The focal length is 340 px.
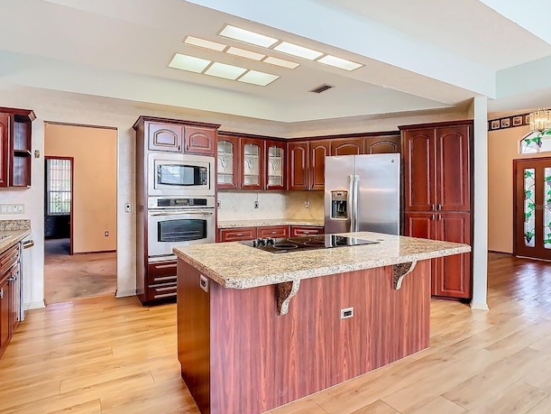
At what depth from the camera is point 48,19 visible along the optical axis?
271cm

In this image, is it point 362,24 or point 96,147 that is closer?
point 362,24

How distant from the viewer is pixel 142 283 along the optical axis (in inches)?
155

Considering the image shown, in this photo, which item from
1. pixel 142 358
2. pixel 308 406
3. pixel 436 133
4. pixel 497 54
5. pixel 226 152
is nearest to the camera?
pixel 308 406

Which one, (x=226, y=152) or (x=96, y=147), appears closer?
(x=226, y=152)

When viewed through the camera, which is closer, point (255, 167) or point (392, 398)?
point (392, 398)

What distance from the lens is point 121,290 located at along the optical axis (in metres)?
4.27

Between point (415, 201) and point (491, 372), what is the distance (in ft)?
7.28

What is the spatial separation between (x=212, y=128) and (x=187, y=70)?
0.72m

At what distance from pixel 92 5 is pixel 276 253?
1815 millimetres

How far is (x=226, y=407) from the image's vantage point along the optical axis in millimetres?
1838

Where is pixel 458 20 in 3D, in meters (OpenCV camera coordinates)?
(1.44, -1.47, 2.65)

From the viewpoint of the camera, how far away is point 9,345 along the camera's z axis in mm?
2841

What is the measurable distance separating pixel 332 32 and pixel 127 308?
345 cm

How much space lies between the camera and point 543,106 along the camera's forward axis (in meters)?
4.13

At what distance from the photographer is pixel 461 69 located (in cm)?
344

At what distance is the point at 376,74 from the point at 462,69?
108 cm

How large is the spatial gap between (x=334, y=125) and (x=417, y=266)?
125 inches

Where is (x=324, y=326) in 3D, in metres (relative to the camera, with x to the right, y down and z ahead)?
(0.31, 0.77, 2.17)

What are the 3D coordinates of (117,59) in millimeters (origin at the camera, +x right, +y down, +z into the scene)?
(-1605, -1495, 3454)

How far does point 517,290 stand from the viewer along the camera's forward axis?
4.51 m

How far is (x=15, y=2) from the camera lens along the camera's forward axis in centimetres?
246

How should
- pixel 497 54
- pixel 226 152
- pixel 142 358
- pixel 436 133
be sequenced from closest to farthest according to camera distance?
pixel 142 358, pixel 497 54, pixel 436 133, pixel 226 152
